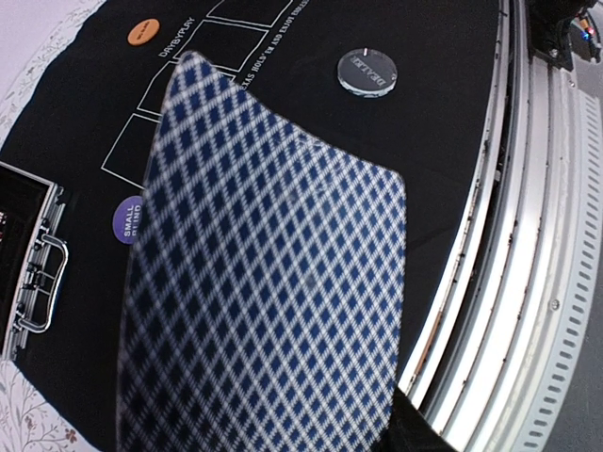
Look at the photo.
distance from camera to pixel (x=370, y=55) - 29.6 centimetres
pixel (x=485, y=438) range from camera - 19.7 centimetres
depth reading for pixel (x=271, y=248) - 5.4 centimetres
